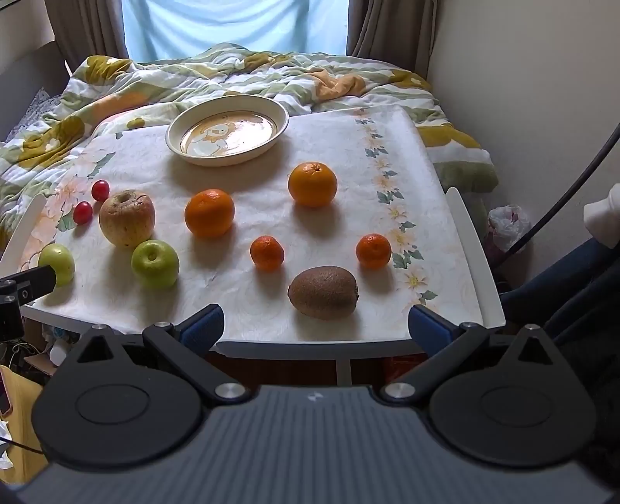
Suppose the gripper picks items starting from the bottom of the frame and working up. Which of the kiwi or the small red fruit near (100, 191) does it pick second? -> The small red fruit.
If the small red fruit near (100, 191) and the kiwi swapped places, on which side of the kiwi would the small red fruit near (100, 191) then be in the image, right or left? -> Right.
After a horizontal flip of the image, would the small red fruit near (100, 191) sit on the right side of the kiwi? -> Yes.
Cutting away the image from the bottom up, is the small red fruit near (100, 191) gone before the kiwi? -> No.
